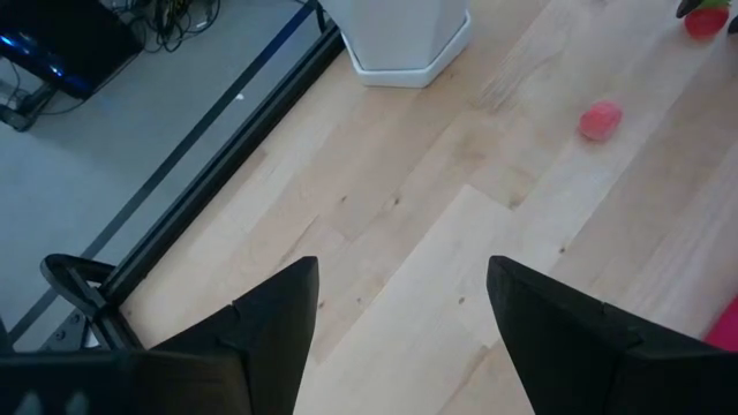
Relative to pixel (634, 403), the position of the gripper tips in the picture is higher.
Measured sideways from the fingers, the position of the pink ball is 16.8 centimetres right.
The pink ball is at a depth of 28.9 centimetres.
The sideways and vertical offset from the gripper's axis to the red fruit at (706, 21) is 26.2 centimetres right and 9.8 centimetres up.
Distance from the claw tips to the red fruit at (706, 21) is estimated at 36.9 centimetres.
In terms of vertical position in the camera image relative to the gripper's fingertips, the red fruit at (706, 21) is further up.
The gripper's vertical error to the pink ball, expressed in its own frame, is 2.4 centimetres up.
